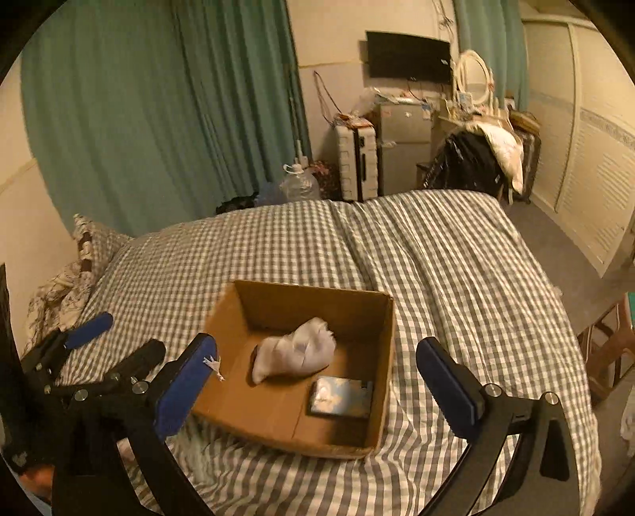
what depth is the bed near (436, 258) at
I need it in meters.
0.431
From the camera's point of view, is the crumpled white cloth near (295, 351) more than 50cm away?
No
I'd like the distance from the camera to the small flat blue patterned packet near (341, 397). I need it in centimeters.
27.1
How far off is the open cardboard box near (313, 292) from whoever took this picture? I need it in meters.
0.303
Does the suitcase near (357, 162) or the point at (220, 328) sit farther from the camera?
suitcase near (357, 162)
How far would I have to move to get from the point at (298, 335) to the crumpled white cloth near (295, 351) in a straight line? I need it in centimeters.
1.9
